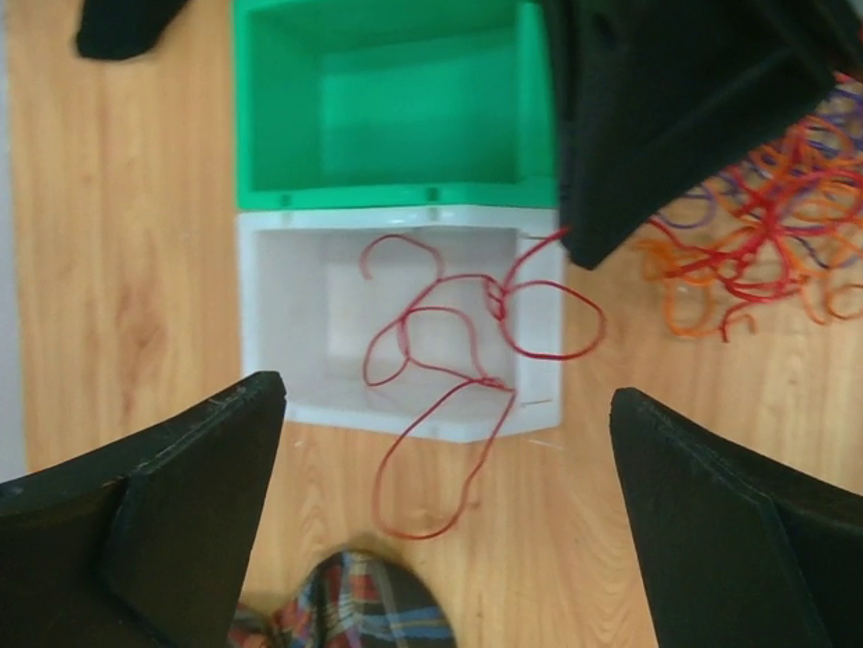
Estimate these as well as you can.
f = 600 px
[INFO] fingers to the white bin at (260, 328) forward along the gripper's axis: 139 mm.
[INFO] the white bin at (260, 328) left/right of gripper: Left.
